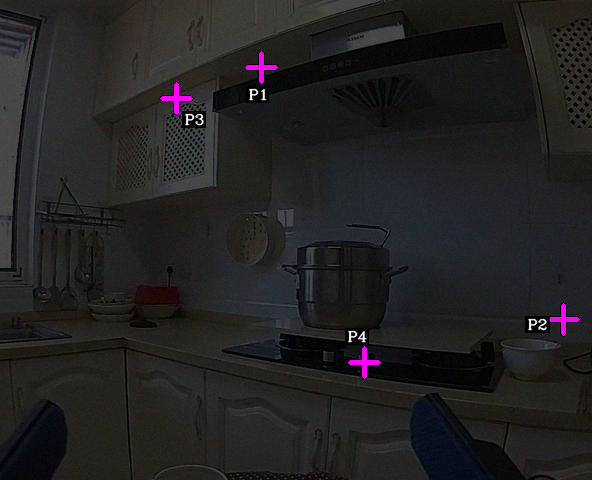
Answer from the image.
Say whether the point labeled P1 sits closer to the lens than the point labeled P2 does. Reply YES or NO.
NO.
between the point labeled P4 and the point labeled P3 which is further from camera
The point labeled P3.
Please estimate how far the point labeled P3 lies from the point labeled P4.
127 cm.
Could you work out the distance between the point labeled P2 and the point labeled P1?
128 cm.
